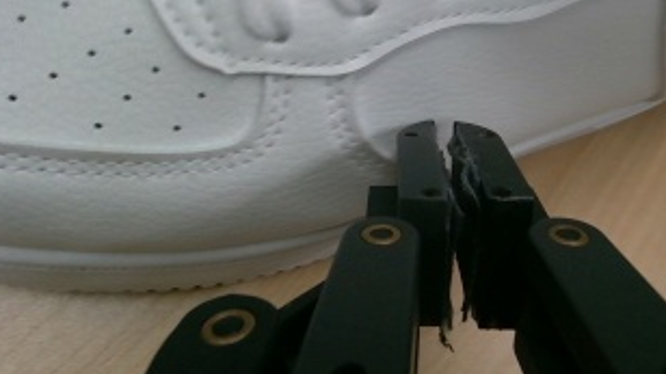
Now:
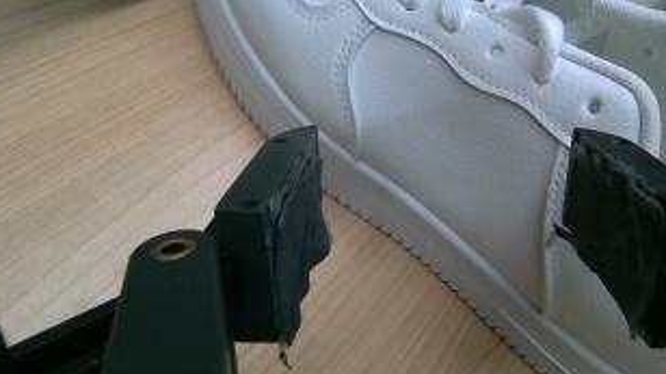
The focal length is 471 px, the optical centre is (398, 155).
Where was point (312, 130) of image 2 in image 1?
moved
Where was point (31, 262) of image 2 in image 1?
out of view
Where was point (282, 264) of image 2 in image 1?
on the gripper
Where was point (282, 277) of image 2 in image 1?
on the gripper
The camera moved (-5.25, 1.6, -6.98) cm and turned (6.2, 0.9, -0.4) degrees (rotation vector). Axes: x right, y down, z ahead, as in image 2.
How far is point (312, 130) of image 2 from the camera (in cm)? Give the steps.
Same point in image 1: it moved, so can't triangulate
Depth ≈ 10.5 cm
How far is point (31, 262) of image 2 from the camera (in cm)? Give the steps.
Same point in image 1: out of view, so can't triangulate
Depth ≈ 14.6 cm
